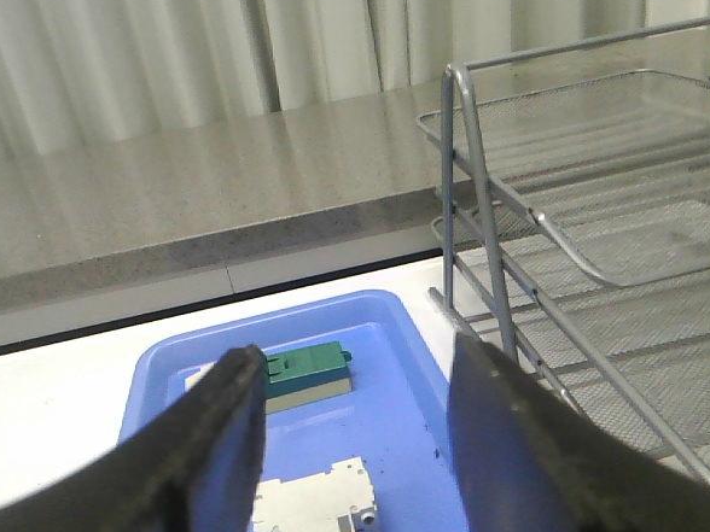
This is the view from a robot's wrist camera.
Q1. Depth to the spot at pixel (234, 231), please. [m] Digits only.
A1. 0.674

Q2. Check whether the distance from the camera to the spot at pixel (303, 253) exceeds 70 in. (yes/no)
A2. no

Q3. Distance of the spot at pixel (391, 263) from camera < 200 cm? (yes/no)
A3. yes

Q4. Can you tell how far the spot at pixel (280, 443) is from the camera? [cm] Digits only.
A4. 48.8

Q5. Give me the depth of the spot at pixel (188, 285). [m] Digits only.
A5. 0.698

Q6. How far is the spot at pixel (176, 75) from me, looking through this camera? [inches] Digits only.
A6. 44.3

